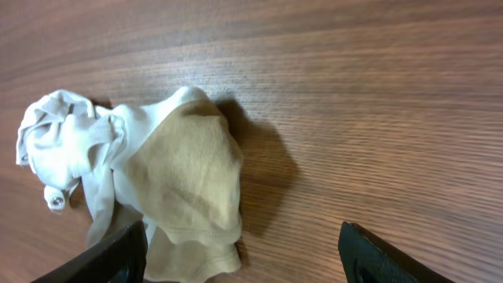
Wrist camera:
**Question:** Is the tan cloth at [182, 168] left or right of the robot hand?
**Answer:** left

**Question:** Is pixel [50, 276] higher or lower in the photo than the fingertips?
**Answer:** lower

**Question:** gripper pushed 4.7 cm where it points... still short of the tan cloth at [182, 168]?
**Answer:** yes

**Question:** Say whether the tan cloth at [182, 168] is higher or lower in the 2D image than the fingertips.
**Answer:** higher

